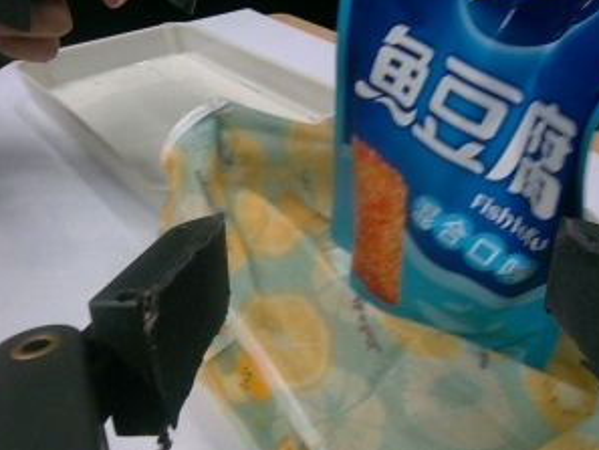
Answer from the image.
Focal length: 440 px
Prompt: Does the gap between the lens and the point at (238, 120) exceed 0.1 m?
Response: Yep.

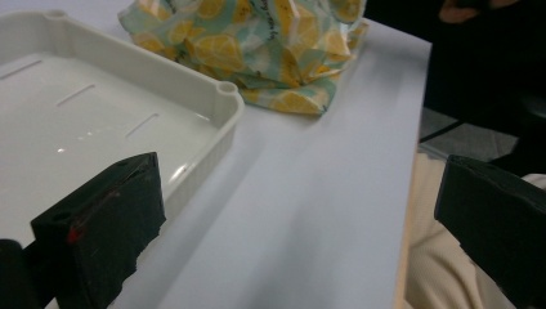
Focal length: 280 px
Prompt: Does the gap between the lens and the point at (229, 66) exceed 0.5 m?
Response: Nope.

